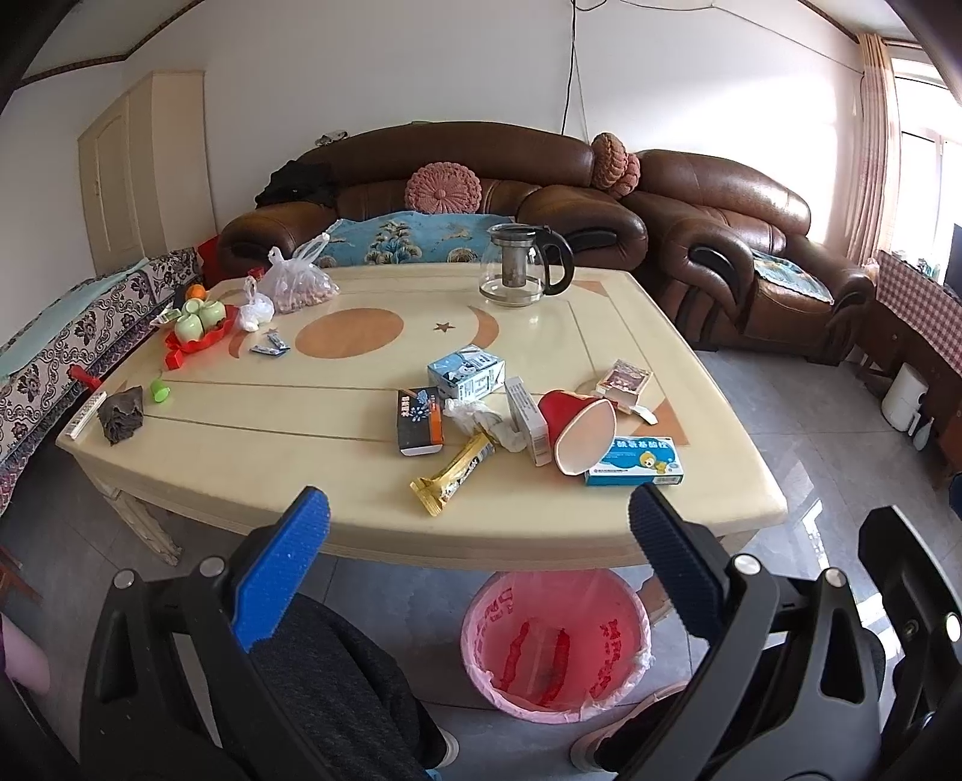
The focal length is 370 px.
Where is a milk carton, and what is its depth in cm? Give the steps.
Position in the image: (465, 373)
Endpoints: (439, 388), (500, 358)
Span in the image = sqrt((500 - 439)^2 + (388 - 358)^2) = 68 px
Actual span: about 9.1 cm
Depth = focal length * actual span / span in the image = 370 * 9.1 / 68 = 49.5 cm
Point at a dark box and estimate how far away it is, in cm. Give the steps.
Position in the image: (419, 421)
Endpoints: (396, 423), (441, 420)
Span in the image = sqrt((441 - 396)^2 + (423 - 420)^2) = 45 px
Actual span: about 5.2 cm
Depth = focal length * actual span / span in the image = 370 * 5.2 / 45 = 42.8 cm
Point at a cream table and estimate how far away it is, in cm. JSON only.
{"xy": [253, 433], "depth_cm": 43.0}
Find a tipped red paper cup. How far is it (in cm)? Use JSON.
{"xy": [576, 431], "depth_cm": 35.0}
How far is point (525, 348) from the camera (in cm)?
59.9
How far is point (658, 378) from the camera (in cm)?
53.2
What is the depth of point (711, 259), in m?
1.23
